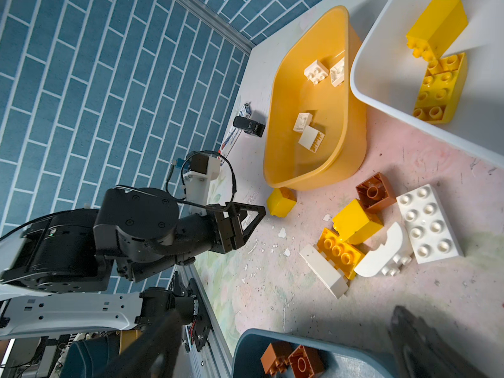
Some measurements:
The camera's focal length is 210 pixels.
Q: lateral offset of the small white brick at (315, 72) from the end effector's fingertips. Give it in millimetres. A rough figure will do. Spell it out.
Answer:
sixty-six millimetres right
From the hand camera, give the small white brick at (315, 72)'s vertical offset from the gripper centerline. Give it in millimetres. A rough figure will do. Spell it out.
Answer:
one hundred one millimetres up
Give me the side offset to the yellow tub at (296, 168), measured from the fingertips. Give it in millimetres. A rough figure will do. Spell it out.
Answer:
thirty-one millimetres right
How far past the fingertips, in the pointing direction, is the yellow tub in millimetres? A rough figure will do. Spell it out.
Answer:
two hundred ninety-nine millimetres
